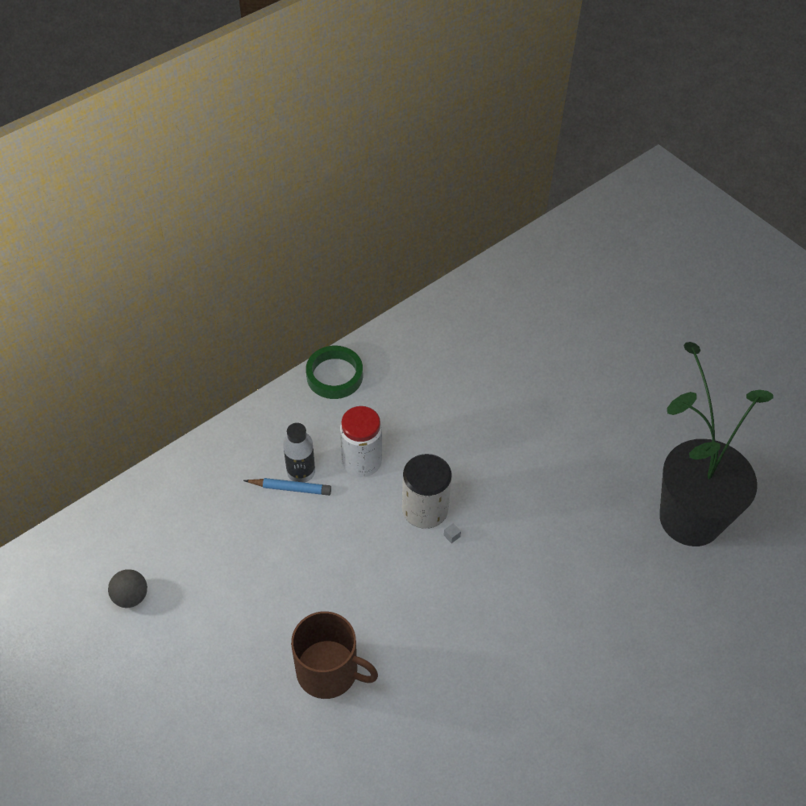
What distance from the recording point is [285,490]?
1.740 m

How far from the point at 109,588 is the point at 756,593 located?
97.3 cm

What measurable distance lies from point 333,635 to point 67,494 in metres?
0.841

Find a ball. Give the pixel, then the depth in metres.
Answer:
(127,588), 1.584 metres

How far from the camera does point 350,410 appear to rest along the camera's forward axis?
1.694 meters

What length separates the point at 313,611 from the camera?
1625mm

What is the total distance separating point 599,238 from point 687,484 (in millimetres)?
641

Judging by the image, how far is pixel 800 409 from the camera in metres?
1.855

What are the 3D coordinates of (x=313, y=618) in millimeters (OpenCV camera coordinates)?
(-125, 303, 1522)

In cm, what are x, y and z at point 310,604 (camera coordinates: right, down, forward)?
(-13.9, 30.3, 163.2)

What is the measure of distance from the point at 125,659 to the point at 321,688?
0.979 ft

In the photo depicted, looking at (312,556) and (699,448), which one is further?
(312,556)

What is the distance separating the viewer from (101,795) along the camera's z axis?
4.806 ft

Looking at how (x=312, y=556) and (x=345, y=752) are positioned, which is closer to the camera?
(x=345, y=752)

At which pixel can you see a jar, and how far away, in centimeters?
[361, 441], 167.5 centimeters

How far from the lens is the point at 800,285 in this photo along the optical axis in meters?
2.019

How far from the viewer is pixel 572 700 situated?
1552 millimetres

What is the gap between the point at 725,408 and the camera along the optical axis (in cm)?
185.4

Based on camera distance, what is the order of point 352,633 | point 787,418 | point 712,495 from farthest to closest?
point 787,418 → point 712,495 → point 352,633
